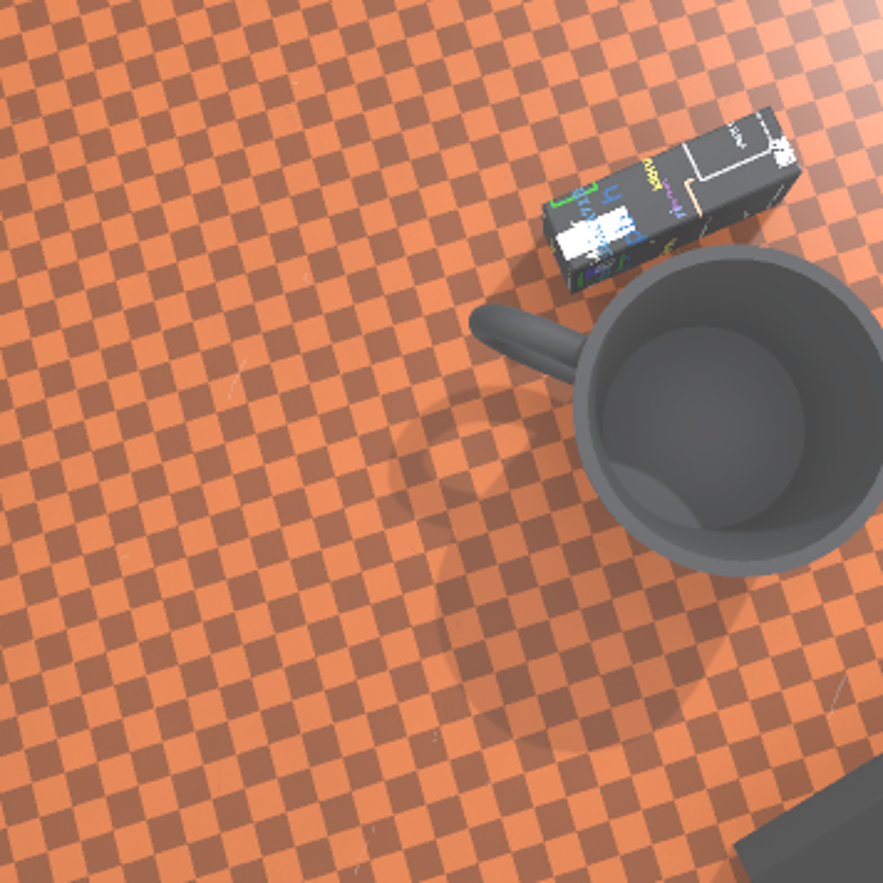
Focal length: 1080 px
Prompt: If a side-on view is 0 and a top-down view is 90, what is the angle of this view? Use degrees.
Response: 83 degrees

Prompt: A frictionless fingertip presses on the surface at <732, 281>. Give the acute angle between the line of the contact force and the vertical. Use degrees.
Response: 87 degrees

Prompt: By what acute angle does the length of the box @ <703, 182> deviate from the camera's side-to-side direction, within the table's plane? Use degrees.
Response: 23 degrees

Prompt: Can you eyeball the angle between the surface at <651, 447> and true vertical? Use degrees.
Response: 90 degrees

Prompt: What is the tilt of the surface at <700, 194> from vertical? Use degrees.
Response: 90 degrees

